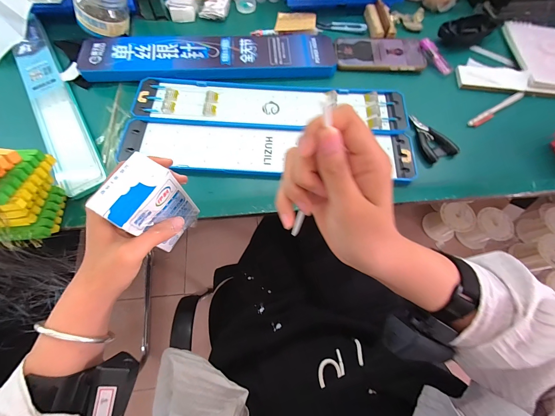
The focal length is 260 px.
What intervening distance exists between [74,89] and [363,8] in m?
0.610

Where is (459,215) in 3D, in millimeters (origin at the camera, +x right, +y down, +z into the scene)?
(764, 31, 1094)

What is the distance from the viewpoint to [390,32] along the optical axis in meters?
0.524

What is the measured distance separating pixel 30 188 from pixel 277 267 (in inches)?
14.42

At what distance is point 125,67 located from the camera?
45.6 cm

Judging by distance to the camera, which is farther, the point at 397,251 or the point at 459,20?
the point at 459,20

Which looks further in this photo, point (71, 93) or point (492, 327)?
point (71, 93)

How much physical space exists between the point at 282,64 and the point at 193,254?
83.5cm

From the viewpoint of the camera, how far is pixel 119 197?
226 millimetres

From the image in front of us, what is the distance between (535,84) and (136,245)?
0.698m

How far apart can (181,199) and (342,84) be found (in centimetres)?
39.9

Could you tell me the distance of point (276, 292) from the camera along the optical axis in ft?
1.536

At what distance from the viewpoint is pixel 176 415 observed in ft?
1.205

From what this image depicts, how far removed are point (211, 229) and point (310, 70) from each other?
2.527 ft

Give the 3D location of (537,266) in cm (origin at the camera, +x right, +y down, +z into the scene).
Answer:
(108.5, 24.4, 108.7)

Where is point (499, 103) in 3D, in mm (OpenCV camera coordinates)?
(394, -185, 462)

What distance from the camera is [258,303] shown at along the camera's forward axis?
1.527ft

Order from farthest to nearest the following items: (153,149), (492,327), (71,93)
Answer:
1. (71,93)
2. (153,149)
3. (492,327)

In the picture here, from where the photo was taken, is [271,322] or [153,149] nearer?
[153,149]

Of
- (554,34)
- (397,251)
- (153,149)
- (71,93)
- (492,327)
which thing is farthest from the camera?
(554,34)

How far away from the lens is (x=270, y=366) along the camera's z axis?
398 millimetres

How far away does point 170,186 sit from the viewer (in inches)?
9.78

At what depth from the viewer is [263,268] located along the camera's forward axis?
0.507 m
